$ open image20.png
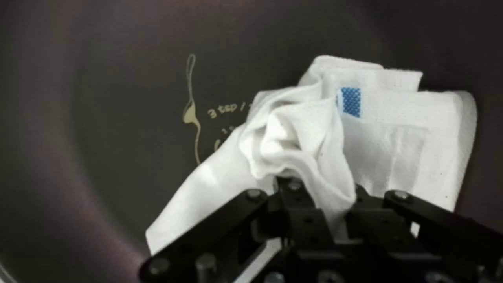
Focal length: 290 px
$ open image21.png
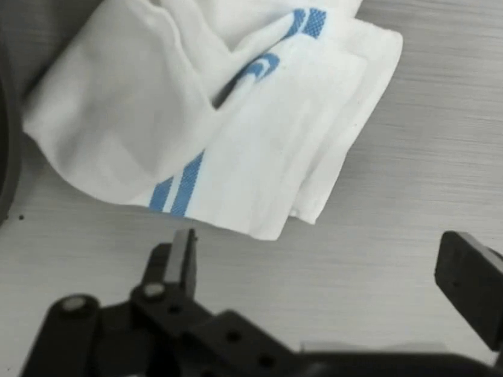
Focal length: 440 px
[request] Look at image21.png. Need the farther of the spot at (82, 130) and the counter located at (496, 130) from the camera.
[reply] counter located at (496, 130)
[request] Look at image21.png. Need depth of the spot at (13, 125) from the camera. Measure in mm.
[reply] 222
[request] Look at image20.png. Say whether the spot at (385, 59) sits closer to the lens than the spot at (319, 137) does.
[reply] no
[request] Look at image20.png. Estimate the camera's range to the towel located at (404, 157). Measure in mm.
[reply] 152
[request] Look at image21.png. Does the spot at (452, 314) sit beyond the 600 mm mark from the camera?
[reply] no
